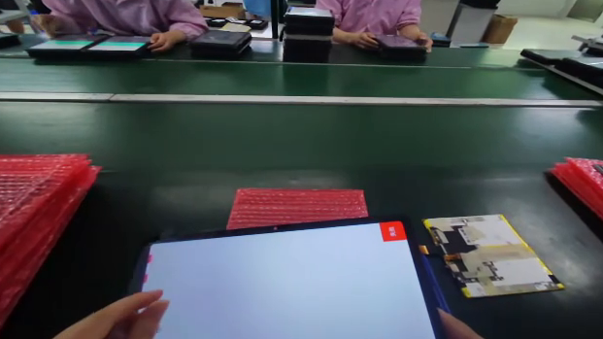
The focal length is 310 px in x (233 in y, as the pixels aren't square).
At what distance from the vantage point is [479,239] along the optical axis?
0.435m

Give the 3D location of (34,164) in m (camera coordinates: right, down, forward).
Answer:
(-0.354, -0.012, 0.437)

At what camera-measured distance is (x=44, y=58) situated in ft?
3.141

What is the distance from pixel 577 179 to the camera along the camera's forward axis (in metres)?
0.512

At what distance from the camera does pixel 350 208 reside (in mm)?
473

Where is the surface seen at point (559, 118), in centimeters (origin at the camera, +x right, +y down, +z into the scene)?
(87.7, -22.5, 96.8)

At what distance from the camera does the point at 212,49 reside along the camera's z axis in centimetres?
95.0

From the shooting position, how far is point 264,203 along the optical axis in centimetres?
47.7

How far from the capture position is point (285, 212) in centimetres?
46.3

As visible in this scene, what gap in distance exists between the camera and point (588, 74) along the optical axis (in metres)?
0.894

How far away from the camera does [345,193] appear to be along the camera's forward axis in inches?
19.61

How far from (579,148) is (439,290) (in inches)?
40.56

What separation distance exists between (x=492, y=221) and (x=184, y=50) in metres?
1.045

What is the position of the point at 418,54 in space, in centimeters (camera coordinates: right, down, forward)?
(43.8, -56.5, 105.2)
